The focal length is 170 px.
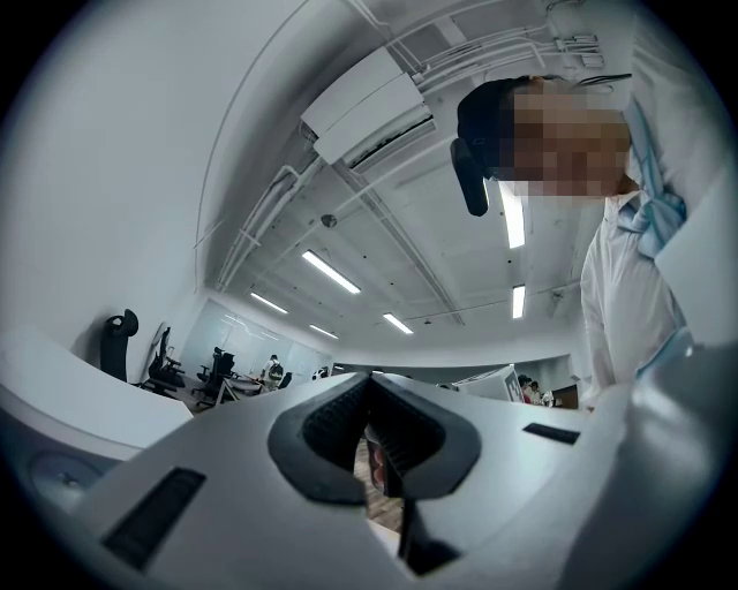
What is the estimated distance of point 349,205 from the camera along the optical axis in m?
2.455

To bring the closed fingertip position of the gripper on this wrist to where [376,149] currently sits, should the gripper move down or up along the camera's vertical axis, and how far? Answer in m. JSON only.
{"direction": "up", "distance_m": 1.258}

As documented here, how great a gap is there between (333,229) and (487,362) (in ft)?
14.989

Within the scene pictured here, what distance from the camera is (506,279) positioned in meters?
2.758

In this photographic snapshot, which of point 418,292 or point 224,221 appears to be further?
point 418,292

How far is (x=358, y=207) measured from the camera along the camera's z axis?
2465mm

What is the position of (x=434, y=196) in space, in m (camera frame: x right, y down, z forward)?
(0.839, -1.221, 1.976)

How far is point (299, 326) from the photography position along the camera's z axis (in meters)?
5.542

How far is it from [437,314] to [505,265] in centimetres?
205.8

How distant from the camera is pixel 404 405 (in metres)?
0.073

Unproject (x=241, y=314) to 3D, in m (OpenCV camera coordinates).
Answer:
(-3.796, 0.665, 4.512)

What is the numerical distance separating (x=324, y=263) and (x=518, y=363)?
483.5cm

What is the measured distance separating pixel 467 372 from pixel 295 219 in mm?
5177

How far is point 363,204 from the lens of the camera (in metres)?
2.175

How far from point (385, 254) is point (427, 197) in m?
1.322

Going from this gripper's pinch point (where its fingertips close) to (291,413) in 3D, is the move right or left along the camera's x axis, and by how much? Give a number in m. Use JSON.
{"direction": "left", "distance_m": 0.039}

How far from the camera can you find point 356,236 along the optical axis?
296.7cm

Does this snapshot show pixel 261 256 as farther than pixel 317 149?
Yes

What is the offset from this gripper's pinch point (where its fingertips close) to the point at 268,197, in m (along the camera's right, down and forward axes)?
(-1.099, -1.083, 1.492)

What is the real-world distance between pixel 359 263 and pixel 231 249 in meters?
2.398

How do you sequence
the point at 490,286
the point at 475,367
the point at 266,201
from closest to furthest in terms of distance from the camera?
the point at 266,201
the point at 490,286
the point at 475,367

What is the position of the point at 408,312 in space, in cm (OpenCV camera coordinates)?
(108.9, 56.7, 458.5)

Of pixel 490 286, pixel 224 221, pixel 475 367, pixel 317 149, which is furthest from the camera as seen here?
pixel 475 367

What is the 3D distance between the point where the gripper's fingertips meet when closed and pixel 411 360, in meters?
4.923

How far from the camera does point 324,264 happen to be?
2596 mm

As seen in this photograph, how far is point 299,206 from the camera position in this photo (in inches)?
102.82

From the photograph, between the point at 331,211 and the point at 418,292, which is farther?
the point at 418,292
